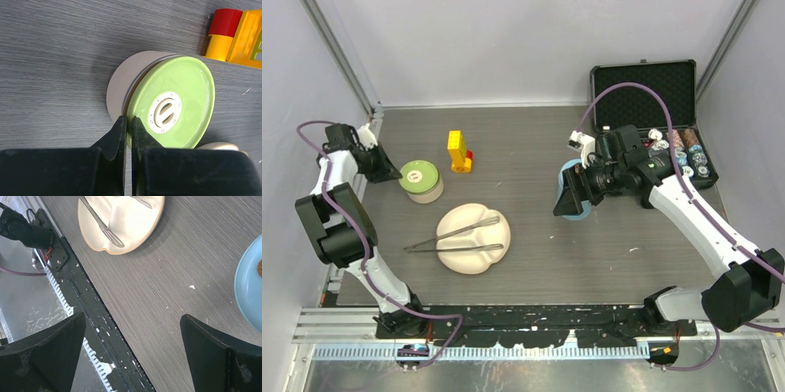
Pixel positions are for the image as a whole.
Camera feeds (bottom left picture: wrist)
- Relative to my fingertips, how far to the side is the blue lid near (x=259, y=303)?
- 0.098 metres to the right
